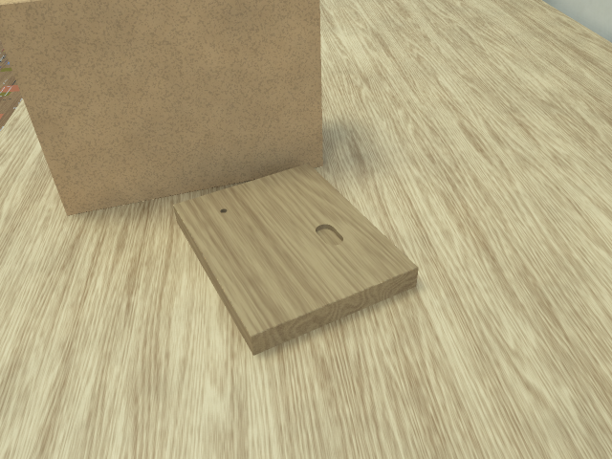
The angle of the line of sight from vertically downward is 52°.
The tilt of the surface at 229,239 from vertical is 90°.
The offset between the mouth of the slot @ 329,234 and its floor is 0.5 cm.
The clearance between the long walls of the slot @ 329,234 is 1.5 cm.
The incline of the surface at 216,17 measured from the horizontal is 90°.
